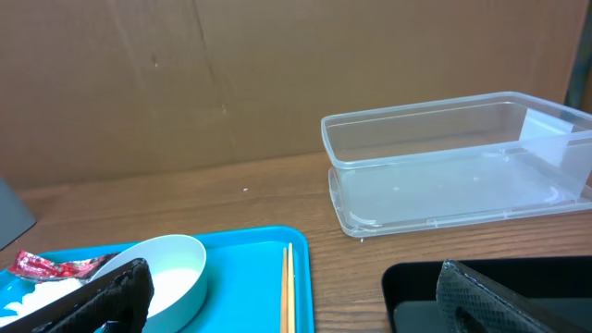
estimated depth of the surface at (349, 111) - 23.4 in
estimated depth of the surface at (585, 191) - 14.3 in
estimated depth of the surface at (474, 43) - 21.1 in
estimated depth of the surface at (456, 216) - 14.7 in
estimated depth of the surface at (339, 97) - 23.0 in
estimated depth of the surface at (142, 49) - 21.5 in
